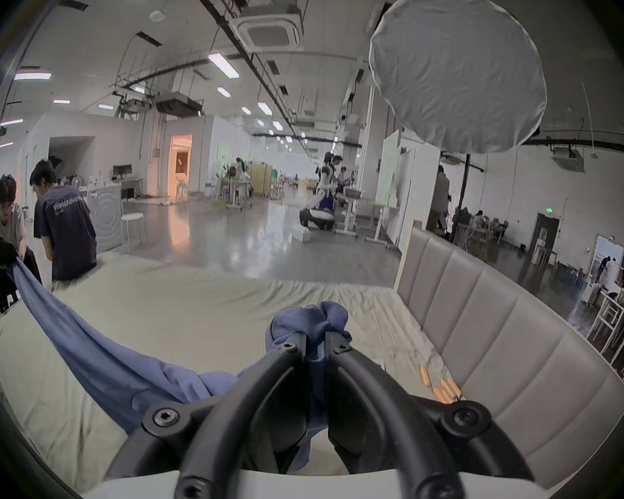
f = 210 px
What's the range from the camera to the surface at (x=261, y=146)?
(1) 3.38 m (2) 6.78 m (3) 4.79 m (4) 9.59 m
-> (2) 6.78 m
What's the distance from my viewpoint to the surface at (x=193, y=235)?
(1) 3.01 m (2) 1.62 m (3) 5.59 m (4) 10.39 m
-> (1) 3.01 m
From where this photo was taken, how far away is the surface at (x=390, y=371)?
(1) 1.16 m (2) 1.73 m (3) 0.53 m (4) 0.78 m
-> (3) 0.53 m
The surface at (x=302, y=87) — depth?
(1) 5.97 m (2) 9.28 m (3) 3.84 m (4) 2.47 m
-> (1) 5.97 m
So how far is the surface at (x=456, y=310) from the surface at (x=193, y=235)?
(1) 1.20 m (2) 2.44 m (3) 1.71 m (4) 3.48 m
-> (4) 3.48 m
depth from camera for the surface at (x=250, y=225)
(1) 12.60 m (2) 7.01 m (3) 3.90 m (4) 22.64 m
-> (3) 3.90 m
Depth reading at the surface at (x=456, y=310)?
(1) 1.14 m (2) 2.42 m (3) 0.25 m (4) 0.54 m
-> (4) 0.54 m
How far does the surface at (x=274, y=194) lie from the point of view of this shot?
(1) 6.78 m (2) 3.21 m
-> (1) 6.78 m
